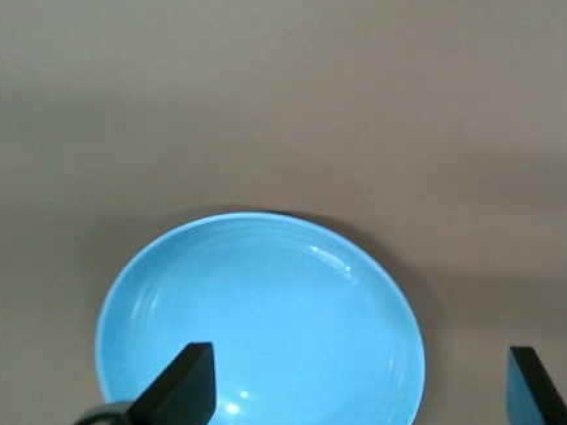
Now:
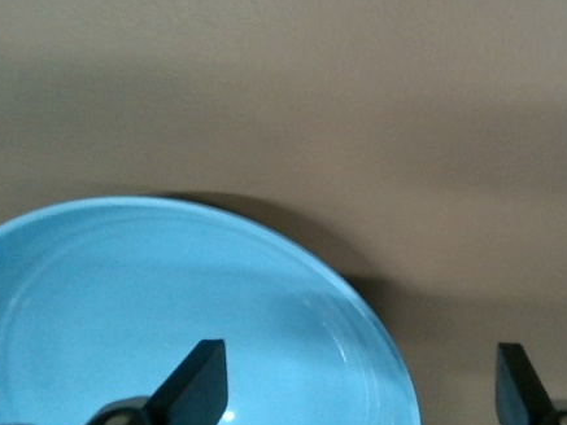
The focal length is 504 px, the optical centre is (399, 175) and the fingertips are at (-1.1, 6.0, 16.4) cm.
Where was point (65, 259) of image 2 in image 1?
[193, 257]
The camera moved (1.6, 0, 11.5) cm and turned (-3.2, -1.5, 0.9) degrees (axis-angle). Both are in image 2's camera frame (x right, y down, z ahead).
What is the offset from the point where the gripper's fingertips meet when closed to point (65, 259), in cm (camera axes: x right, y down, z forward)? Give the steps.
Match in image 1: (193, 257)
Lens distortion: small
With the camera's turn undone = (193, 257) rotated by (3.2, 1.5, -0.9) degrees = (211, 231)
Parallax in x = 211 - 65 = 146 px
Pixels from centre = 211 - 399 = -188 px
Depth = (focal length · move right - pixels from centre · move ahead) / parallax = (504 · 1.6 - (-188) · 11.5) / 146 = (806.4 - (-2162)) / 146 = 2968.4 / 146 = 20.3 cm
Right of the camera = (x - centre x) · depth / focal length = (65 - 399) · 20.3 / 504 = -13.5 cm
Down from the camera = (y - centre y) · depth / focal length = (259 - 175) · 20.3 / 504 = 3.4 cm
Offset = (right, down, depth) - fingertips = (-13.5, 3.4, 20.3) - (-1.1, 6.0, 16.4) = (-12.4, -2.6, 3.9) cm
Between the fingers? no
